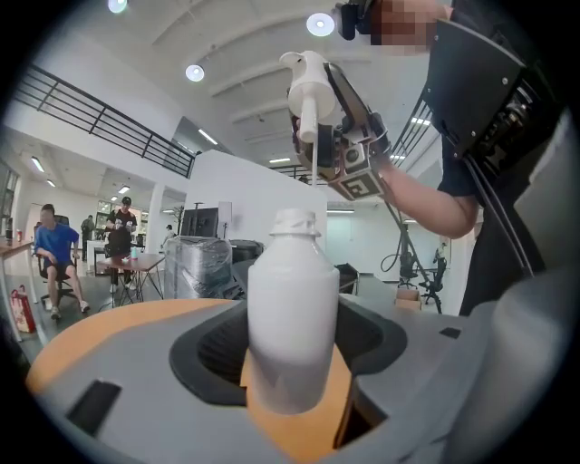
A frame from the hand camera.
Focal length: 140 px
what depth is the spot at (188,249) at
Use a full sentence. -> From the viewpoint of this photo, the spot at (188,249) is 1.43 m away.
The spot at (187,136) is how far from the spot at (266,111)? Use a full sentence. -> The direct distance between the spot at (266,111) and the spot at (187,136) works out to 4.73 m.
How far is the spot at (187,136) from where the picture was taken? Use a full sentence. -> From where the picture was taken, the spot at (187,136) is about 5.76 m away.
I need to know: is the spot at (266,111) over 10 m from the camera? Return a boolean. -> False
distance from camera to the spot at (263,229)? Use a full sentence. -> The range from the camera to the spot at (263,229) is 3.45 m.
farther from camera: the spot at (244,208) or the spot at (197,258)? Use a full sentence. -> Between the spot at (244,208) and the spot at (197,258), the one lying at greater depth is the spot at (244,208).
